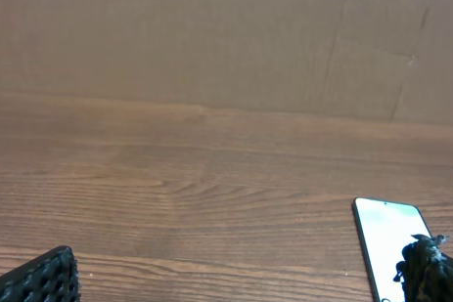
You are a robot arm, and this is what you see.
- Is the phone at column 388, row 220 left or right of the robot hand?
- Going by the photo, right.
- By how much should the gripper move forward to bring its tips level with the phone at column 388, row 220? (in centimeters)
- 22 cm in the pointing direction.
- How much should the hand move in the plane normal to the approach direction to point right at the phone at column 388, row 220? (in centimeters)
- You'd move 18 cm right and 16 cm down.
